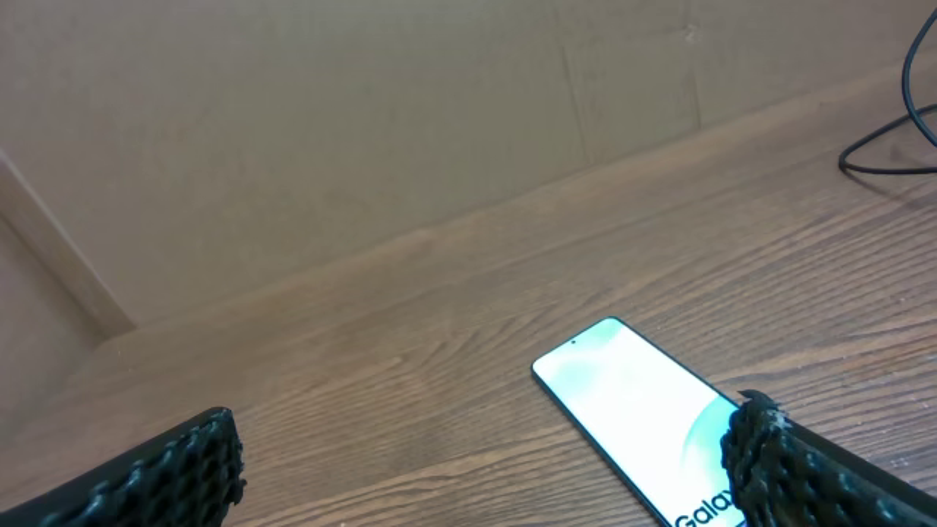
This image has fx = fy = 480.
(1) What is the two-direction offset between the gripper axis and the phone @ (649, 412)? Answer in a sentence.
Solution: It's 104 mm to the right and 125 mm down in the gripper's frame.
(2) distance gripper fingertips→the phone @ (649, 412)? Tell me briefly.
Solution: approx 214 mm
